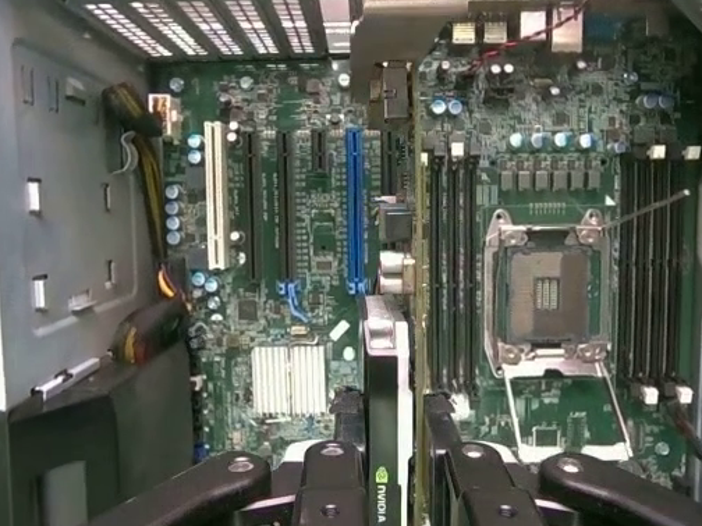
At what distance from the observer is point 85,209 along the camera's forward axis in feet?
0.842

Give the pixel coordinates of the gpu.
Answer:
[386,356]

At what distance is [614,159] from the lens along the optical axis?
324 millimetres

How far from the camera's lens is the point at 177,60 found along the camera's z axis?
320 millimetres

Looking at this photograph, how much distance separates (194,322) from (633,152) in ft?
0.915

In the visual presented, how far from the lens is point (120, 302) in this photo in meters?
0.292

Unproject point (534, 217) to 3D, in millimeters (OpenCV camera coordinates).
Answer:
(111, -28, 329)

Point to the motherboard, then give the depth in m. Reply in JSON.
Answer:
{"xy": [277, 252], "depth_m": 0.334}

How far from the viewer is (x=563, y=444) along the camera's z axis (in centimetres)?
34.2

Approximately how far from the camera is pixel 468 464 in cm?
10.4

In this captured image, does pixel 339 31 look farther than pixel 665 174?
No

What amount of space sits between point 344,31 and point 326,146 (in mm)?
70

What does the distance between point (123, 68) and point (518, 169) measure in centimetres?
23.1

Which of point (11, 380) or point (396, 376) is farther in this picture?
point (11, 380)

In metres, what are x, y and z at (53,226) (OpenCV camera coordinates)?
(-0.125, -0.016, 0.230)

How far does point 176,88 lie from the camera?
12.83 inches

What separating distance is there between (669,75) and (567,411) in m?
0.213

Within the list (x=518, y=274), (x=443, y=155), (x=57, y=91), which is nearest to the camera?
(x=57, y=91)

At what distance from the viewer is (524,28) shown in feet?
0.960
